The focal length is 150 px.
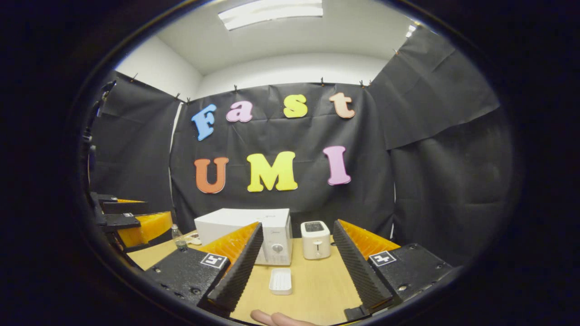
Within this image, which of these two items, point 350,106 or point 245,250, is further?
point 350,106

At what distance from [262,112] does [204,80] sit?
1.596 metres

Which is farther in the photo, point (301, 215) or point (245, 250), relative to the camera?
point (301, 215)

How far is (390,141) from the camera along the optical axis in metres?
0.894

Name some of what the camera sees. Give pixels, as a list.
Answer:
- clear bottle (180, 239)
- dish (280, 281)
- microwave (240, 224)

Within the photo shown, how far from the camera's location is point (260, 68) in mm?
1403

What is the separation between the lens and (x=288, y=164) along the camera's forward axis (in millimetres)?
1003

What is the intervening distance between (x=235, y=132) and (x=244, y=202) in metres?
0.604

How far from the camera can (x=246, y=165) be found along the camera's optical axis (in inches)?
39.51

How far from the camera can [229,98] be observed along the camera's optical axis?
3.603 ft

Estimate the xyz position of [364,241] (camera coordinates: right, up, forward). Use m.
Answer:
(0.063, -0.072, 0.095)

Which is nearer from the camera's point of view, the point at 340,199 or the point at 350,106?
the point at 340,199

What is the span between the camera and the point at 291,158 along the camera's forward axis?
1012 millimetres

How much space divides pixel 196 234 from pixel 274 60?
224.6 centimetres

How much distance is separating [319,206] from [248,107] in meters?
1.033

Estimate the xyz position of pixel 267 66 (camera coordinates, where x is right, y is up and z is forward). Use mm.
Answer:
(-291, 1414, 1390)

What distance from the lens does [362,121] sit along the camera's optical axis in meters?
0.999

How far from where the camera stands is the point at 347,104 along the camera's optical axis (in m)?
1.054
